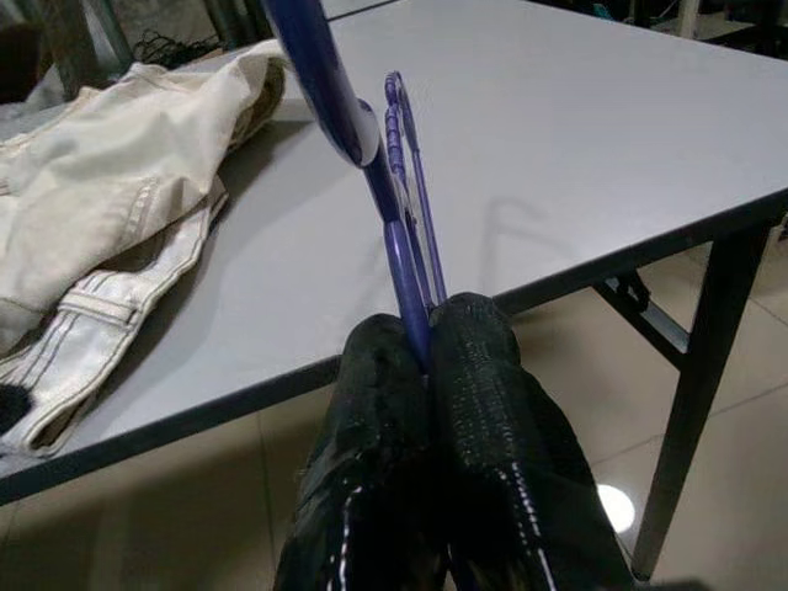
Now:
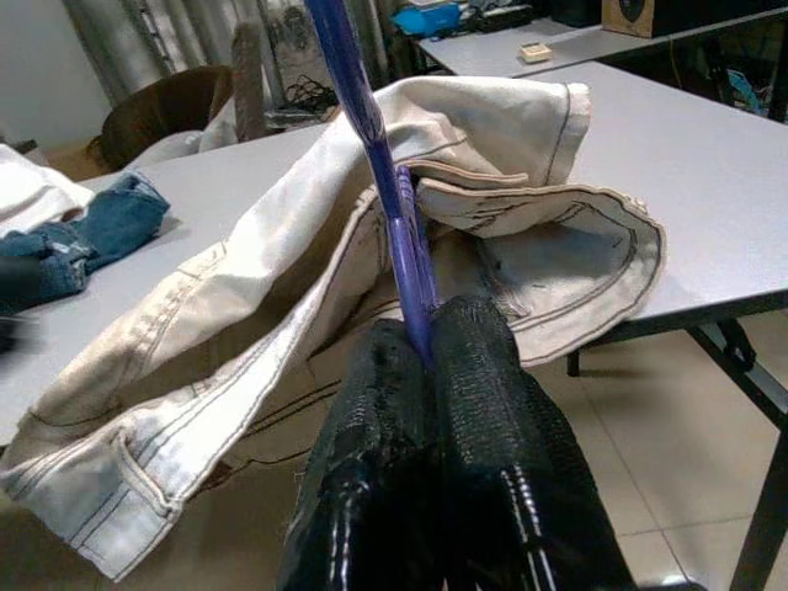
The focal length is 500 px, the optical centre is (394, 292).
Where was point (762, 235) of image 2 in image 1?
[652, 162]
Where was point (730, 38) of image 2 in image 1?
out of view
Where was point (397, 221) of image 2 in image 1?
moved
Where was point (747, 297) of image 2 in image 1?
[647, 243]
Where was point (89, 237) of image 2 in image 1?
out of view
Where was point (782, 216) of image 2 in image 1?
[670, 136]
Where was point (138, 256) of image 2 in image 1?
out of view
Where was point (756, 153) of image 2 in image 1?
[633, 67]
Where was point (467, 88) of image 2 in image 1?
out of view
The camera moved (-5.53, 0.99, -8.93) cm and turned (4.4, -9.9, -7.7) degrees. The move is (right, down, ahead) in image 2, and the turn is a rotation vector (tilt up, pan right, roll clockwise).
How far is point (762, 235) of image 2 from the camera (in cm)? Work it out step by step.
Match in image 1: (652, 162)
Lens distortion: small
Corrected for the turn = (652, 162) rotated by (-4.4, 9.9, 7.7) degrees = (783, 235)
Disparity in x = 783 - 762 = 21 px
Pixels from centre = 783 - 394 = 389 px
Depth = (focal length * move right - pixels from centre * move ahead) / disparity = (500 * (-5.53) - 389 * (-8.93)) / 21 = (-2765 - (-3473.77)) / 21 = 708.77 / 21 = 33.8 cm
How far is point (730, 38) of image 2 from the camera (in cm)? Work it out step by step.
Match in image 1: out of view, so can't triangulate
Depth by eye ≈ 91.0 cm
